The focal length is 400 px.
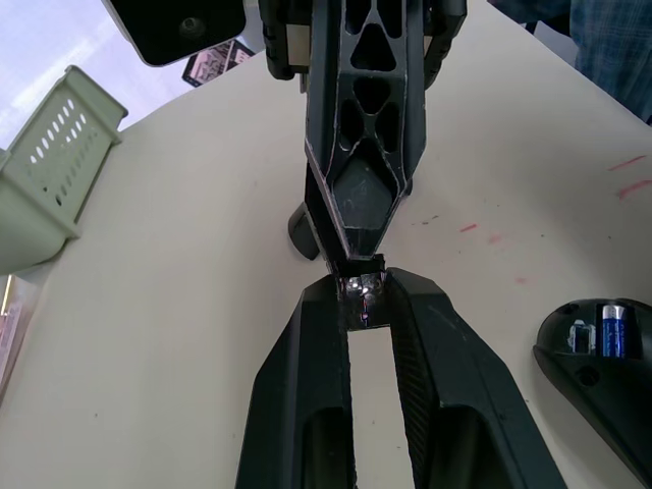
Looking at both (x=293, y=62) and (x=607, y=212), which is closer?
(x=293, y=62)

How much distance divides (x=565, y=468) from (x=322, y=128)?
0.190 meters

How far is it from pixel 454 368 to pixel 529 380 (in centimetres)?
17.4

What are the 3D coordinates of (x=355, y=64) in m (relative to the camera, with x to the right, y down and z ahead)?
(0.007, -0.044, 0.096)

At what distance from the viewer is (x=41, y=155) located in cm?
53.2

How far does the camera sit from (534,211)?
263 millimetres

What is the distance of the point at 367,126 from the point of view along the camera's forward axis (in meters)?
0.092

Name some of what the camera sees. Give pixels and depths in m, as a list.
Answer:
- receiver [362,289]: 0.096 m
- blue battery [611,329]: 0.185 m

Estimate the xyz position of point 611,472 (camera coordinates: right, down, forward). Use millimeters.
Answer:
(126, 98, 173)

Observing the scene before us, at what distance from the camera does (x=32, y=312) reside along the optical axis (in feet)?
1.568

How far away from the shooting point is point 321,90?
95 millimetres

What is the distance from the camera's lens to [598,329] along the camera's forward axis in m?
0.188

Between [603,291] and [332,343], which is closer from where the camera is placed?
[332,343]

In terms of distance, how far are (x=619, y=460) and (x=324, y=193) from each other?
0.186m

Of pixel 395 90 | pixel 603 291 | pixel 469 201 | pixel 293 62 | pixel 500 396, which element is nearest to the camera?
pixel 500 396

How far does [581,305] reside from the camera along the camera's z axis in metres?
0.203

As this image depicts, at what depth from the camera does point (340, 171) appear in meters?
0.094

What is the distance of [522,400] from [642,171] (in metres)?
0.259
